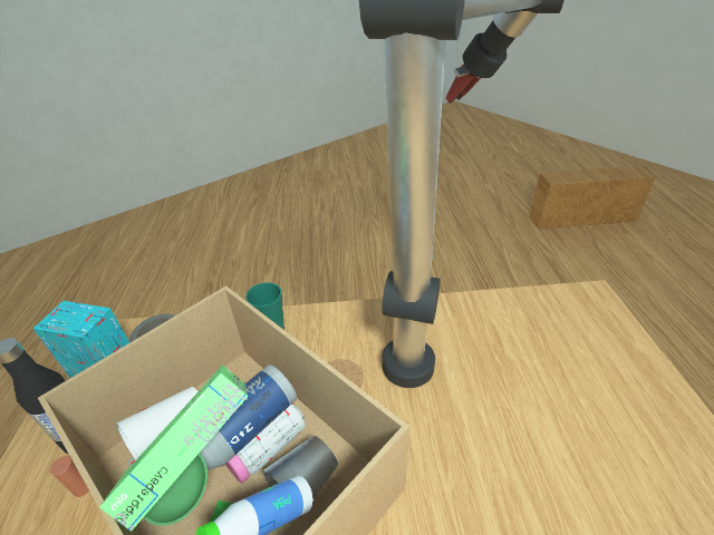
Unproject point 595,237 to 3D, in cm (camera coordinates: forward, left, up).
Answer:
(242.5, -135.0, 16.8)

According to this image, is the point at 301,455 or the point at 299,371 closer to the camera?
the point at 301,455

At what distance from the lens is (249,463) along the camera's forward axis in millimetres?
618

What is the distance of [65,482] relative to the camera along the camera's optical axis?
611mm

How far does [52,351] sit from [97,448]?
18.2cm

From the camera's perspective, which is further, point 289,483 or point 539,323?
point 539,323

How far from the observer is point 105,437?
680 millimetres

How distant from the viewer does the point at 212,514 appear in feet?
1.987

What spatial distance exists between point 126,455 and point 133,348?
0.185m

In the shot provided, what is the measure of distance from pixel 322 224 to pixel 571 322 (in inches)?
76.08

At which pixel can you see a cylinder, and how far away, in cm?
[69, 476], 61.0 cm

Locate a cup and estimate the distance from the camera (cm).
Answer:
(267, 297), 86.3 cm

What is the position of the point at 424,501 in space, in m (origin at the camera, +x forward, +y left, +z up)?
(0.616, -0.097, -0.337)

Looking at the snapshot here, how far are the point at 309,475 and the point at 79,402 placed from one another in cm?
35.1

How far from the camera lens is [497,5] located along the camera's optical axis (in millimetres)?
475

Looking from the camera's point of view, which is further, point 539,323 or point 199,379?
point 539,323

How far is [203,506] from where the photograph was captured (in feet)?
2.036

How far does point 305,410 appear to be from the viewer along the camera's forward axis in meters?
0.735

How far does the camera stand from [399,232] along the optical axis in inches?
21.70

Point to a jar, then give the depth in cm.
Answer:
[267,444], 63.7 cm
